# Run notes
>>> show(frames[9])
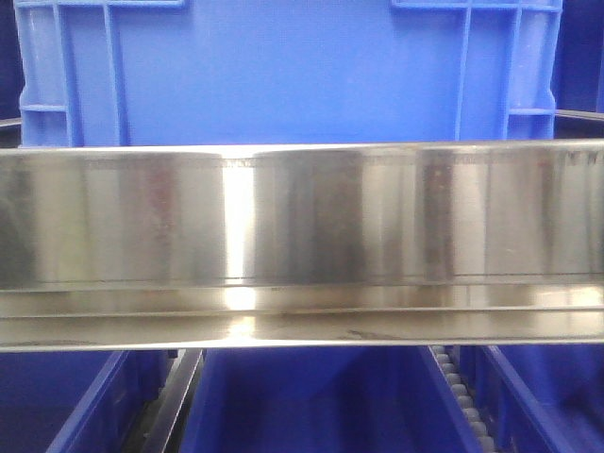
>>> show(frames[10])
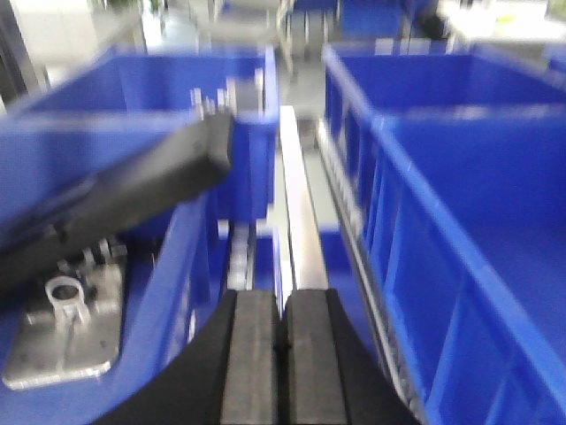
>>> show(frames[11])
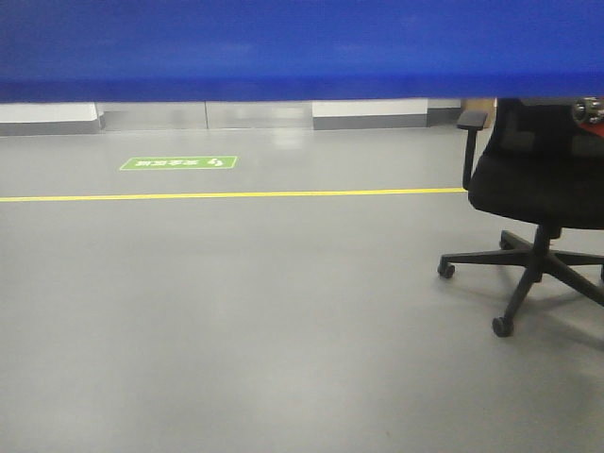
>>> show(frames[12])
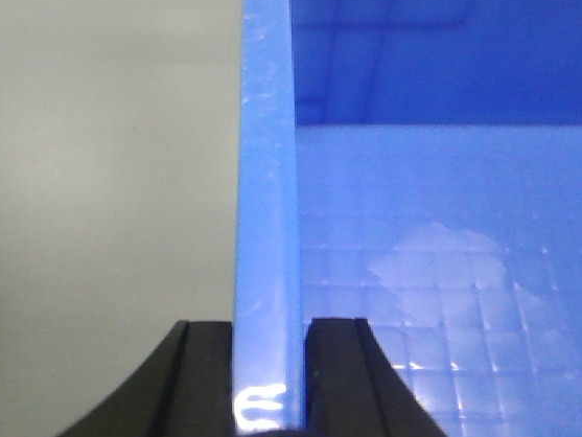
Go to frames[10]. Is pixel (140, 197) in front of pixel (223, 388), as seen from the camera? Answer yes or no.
no
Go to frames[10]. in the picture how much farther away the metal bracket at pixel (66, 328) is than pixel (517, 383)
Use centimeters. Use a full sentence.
The depth gap between pixel (517, 383) and the farther metal bracket at pixel (66, 328) is 16.3 cm.
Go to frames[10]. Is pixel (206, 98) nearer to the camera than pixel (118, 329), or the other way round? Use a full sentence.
Comparing pixel (118, 329) with pixel (206, 98), the nearer to the camera is pixel (118, 329).
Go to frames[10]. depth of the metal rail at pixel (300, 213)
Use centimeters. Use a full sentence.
The depth of the metal rail at pixel (300, 213) is 60.9 cm.
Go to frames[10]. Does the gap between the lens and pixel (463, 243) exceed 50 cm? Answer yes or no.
no
